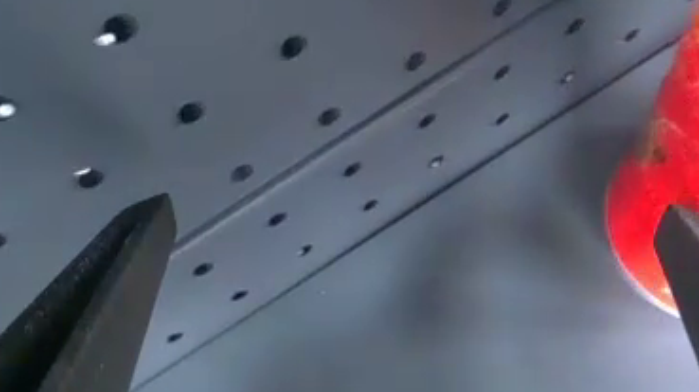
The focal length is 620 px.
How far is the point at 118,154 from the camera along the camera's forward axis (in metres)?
0.139

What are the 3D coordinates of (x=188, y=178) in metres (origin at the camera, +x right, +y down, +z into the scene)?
(-0.039, -0.004, 0.154)

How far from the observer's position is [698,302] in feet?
0.359

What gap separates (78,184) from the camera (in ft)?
0.460

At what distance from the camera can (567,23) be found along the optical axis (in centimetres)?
18.2

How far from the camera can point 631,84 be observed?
0.214 m

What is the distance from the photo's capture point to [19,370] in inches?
3.34

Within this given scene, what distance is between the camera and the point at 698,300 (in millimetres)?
109

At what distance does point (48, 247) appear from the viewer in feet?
0.489

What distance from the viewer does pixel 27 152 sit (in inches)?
5.04

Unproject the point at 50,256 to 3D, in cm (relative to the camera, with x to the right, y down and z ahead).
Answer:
(-7.2, 1.5, 15.1)
